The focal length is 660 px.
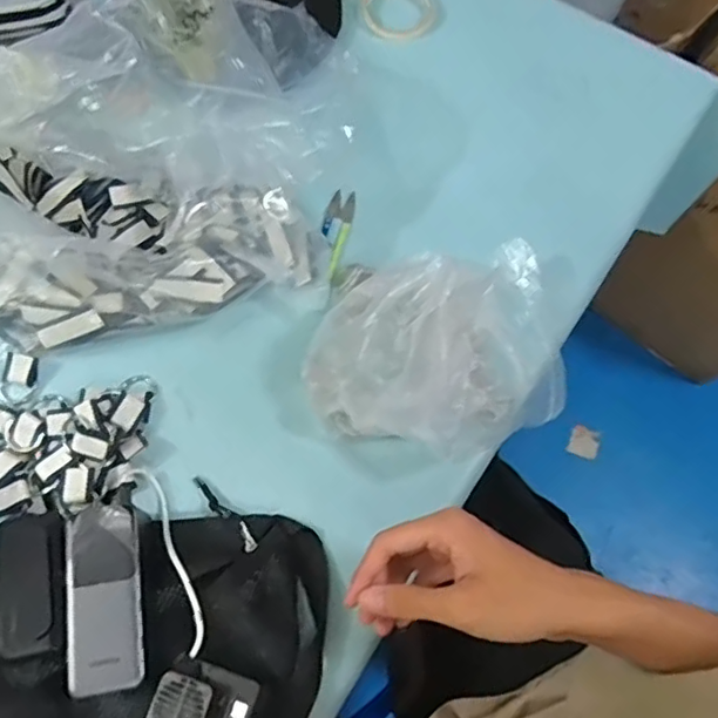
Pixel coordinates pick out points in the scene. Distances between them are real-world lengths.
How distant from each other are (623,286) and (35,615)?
1122 mm

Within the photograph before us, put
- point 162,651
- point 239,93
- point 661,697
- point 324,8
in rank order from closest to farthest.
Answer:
point 661,697 < point 162,651 < point 239,93 < point 324,8

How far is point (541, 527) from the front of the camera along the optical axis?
70.0cm

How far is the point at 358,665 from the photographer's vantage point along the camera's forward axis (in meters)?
0.515

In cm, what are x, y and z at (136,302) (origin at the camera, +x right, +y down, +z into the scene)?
(-19.7, -5.0, 58.7)

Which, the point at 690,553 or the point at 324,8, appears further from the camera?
the point at 690,553

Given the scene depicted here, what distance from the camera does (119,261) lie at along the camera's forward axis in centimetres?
59.7

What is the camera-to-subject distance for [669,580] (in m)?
1.308

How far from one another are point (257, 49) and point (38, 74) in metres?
0.196

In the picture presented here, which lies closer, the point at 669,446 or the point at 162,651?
the point at 162,651

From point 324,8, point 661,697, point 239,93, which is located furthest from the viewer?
point 324,8

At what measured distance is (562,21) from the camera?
748mm

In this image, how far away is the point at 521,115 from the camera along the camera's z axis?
75.0 cm

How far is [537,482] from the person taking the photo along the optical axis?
1.369m

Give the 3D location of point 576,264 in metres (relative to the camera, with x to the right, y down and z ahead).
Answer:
(0.222, -0.096, 0.675)

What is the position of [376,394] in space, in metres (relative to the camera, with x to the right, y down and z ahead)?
(0.014, 0.029, 0.543)

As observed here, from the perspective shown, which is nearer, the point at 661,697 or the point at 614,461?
the point at 661,697

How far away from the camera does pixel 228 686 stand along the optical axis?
18.33 inches

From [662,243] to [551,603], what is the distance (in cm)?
89.7

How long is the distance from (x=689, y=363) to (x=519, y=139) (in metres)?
0.876

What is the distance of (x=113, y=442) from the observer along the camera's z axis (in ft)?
1.823

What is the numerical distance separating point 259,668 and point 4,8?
24.38 inches

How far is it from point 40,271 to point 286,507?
28.3 cm
